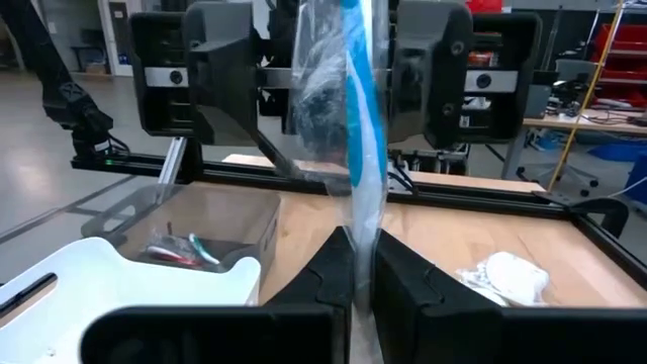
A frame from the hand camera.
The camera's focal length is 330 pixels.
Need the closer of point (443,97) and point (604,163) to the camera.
Point (443,97)
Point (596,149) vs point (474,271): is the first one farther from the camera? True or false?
True
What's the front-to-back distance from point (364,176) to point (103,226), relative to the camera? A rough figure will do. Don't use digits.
Two hundred sixty-nine millimetres
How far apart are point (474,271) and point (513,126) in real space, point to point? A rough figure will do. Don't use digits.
Three hundred nineteen millimetres
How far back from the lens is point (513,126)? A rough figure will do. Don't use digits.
One hundred fifty-two millimetres
